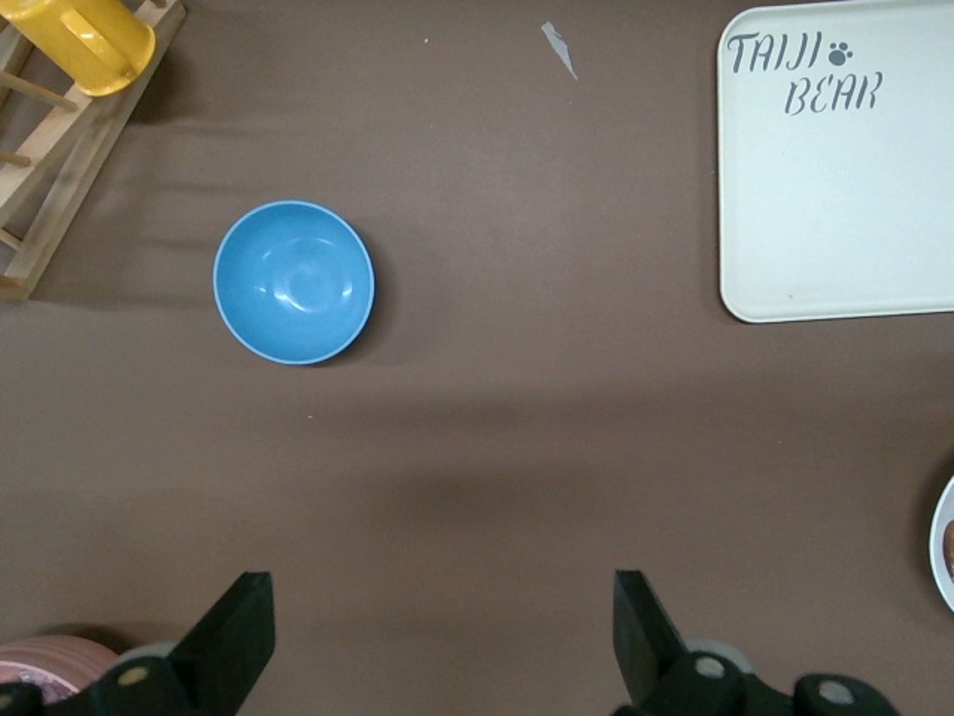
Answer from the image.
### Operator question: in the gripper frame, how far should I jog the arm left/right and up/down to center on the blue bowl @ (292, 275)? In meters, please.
0.158 m left, 0.110 m up

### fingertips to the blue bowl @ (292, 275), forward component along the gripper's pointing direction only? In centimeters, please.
Around 35.9 cm

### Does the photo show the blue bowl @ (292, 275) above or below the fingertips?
Above

